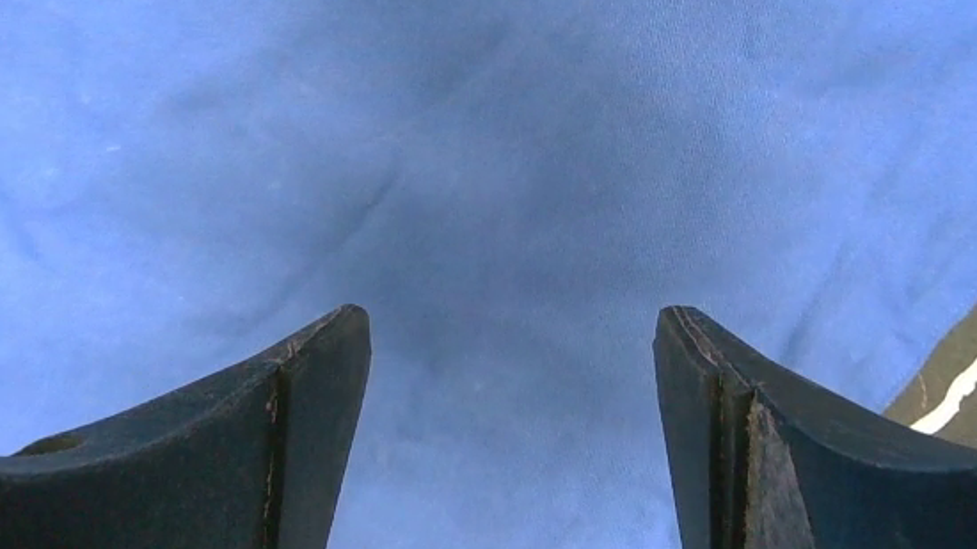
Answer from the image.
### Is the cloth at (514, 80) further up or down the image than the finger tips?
up

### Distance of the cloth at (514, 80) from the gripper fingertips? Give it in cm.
5.4 centimeters

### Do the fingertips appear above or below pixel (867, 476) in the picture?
above

